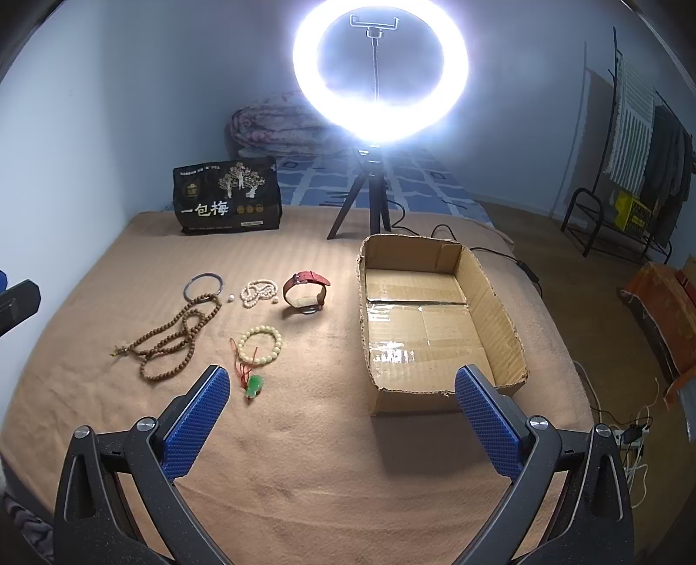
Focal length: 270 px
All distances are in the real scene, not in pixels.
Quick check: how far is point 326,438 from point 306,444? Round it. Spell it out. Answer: two centimetres
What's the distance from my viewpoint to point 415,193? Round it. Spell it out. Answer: seventy-six centimetres
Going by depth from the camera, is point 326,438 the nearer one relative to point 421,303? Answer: yep
